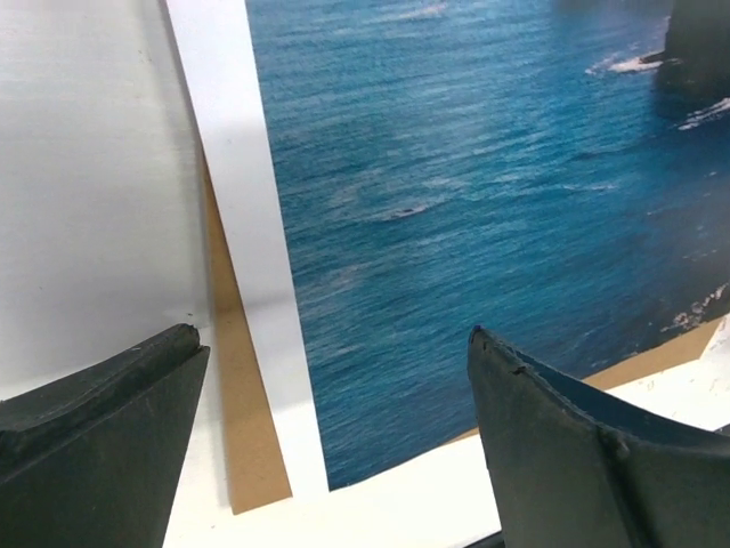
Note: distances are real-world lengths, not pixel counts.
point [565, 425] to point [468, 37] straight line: 10.5 centimeters.
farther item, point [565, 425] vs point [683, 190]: Point [683, 190].
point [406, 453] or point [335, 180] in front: Point [335, 180].
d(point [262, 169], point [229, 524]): 15.7 centimeters.
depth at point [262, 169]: 13.1 centimeters.
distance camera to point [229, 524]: 20.6 centimeters.
